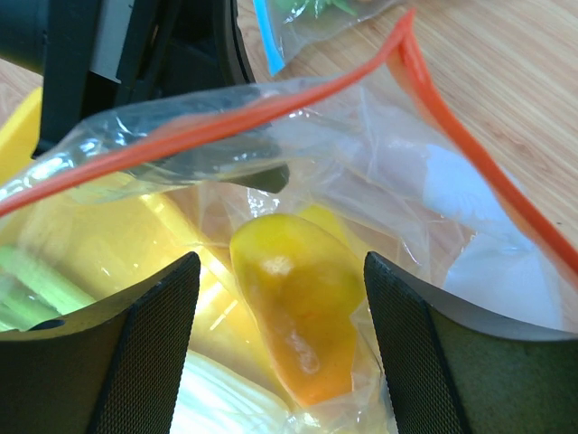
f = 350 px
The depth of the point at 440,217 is 24.9 centimetres.
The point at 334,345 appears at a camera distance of 14.5 centimetres.
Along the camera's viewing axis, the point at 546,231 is 23.3 centimetres out.
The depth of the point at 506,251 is 23.8 centimetres.
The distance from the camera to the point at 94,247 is 30.2 centimetres.
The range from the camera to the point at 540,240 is 23.5 centimetres.
